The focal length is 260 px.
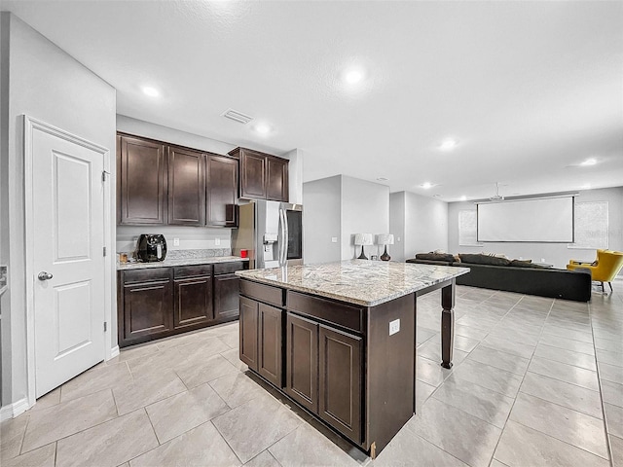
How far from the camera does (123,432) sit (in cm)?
160

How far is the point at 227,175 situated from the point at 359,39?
8.45ft

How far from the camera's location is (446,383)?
85.4 inches

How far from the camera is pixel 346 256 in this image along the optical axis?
633 centimetres

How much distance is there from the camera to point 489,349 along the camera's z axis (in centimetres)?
281

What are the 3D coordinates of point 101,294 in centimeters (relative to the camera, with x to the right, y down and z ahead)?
(-203, 59, 249)

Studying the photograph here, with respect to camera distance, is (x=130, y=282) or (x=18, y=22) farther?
(x=130, y=282)

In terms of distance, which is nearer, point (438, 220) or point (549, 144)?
point (549, 144)

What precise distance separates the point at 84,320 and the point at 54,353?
317 millimetres

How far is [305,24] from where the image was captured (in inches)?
71.0

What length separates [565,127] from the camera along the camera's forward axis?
3.37 metres

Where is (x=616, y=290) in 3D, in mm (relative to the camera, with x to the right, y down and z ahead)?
(6832, 1275, 5758)

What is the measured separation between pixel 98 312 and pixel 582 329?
5.68 metres

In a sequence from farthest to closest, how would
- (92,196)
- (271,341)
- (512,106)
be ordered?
1. (512,106)
2. (92,196)
3. (271,341)

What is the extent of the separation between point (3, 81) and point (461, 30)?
3.23 meters

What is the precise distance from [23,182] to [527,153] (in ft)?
21.0

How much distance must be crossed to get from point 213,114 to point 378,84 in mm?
1943

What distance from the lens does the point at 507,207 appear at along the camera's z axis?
9.23 m

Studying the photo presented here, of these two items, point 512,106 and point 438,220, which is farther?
point 438,220

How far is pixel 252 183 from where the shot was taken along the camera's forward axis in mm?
4039

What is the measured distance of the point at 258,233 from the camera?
3.71 m

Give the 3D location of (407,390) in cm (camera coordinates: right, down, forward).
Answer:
(63, 102, 168)

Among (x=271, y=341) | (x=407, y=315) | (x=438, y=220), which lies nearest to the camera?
(x=407, y=315)
